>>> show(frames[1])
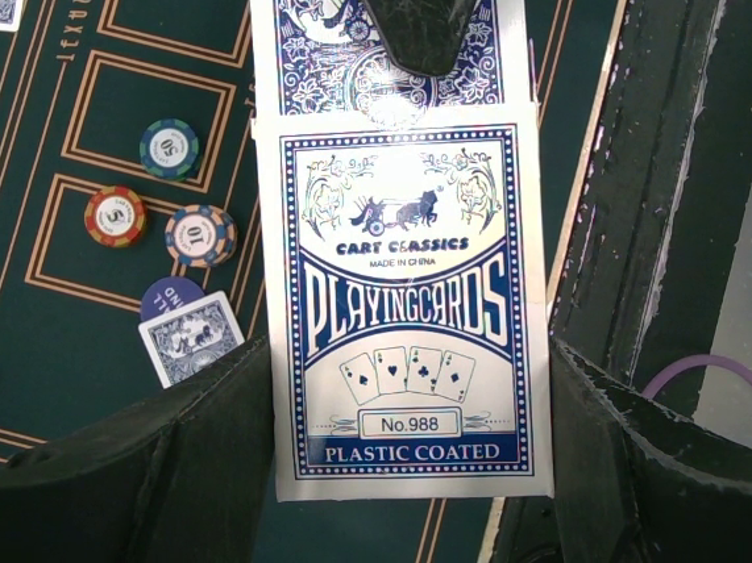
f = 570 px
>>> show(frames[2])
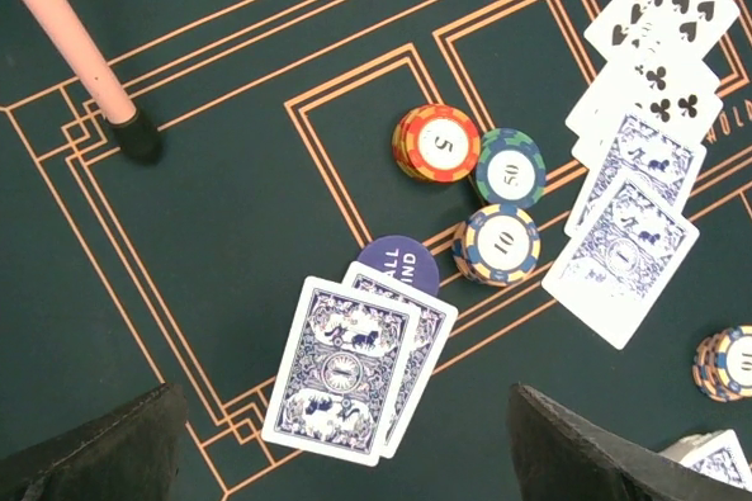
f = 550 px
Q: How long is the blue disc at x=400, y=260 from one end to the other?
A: 41mm
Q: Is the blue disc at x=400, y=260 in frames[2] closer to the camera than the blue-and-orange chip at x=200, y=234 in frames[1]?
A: yep
